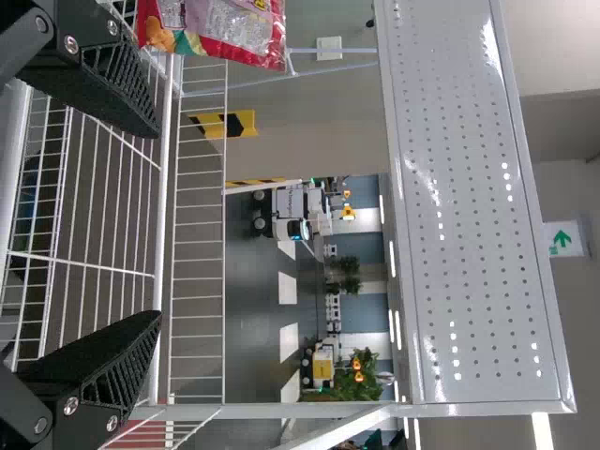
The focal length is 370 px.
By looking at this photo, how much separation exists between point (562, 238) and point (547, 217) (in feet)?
0.510

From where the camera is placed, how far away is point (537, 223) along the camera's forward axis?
1.625ft

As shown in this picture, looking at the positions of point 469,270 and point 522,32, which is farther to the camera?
point 522,32

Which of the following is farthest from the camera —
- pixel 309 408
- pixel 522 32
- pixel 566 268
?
pixel 566 268

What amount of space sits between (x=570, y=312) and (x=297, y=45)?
2180 mm

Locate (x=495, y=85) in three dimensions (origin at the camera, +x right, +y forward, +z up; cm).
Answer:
(28.1, 53.9, 20.2)

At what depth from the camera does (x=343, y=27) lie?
1733mm

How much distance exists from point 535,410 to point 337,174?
1.931m

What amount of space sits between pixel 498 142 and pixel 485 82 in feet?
0.315

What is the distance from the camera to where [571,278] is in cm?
221.5

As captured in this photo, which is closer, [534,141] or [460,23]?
[460,23]

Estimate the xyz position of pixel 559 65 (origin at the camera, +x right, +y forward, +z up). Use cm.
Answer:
(107.7, 154.5, 66.8)

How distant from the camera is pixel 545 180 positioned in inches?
90.17

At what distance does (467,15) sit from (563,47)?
1379 mm

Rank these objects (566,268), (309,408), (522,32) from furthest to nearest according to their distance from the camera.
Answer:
(566,268) → (522,32) → (309,408)

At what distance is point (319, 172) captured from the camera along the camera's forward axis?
7.360 ft

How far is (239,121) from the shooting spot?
170.8 cm

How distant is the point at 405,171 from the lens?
52.4cm

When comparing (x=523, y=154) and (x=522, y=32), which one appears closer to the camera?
(x=523, y=154)

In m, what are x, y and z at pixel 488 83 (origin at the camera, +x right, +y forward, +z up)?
(0.272, 0.541, 0.206)

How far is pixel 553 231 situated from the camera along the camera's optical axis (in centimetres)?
226.9

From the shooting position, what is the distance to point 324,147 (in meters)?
1.924

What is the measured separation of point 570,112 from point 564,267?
103.7 cm
